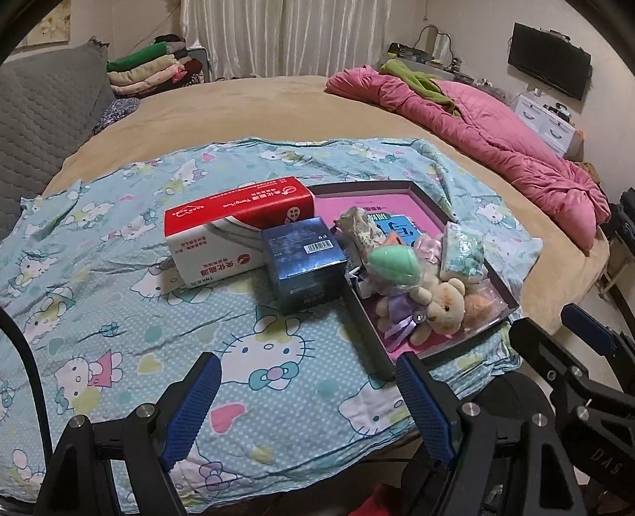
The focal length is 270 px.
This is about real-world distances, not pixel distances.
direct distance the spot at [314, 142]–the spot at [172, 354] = 0.568 m
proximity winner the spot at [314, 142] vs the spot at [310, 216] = the spot at [310, 216]
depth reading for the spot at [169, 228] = 0.260 m
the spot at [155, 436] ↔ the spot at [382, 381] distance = 0.229 m
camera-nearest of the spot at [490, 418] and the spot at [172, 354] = the spot at [490, 418]
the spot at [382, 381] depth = 0.240 m
